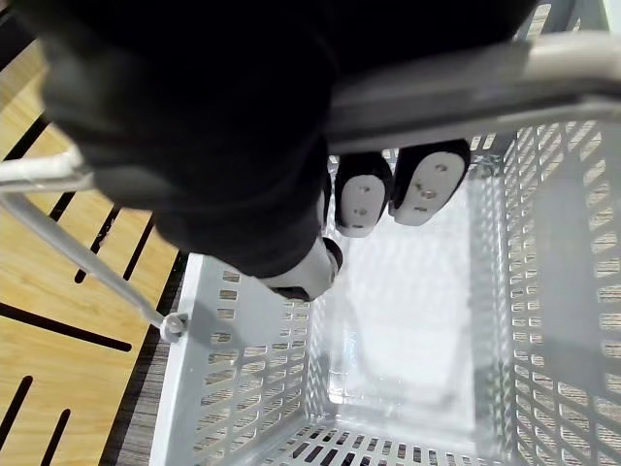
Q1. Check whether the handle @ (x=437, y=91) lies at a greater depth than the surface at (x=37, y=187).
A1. nope

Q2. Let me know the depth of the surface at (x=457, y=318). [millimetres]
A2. 311

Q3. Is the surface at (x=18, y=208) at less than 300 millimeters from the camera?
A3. yep

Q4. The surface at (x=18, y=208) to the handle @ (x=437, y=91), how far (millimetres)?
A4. 137

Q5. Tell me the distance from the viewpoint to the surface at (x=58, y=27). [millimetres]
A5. 34

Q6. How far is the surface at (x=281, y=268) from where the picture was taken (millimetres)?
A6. 79

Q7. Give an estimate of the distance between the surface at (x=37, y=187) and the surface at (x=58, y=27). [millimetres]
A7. 71

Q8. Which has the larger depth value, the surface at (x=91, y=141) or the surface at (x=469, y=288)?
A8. surface at (x=469, y=288)

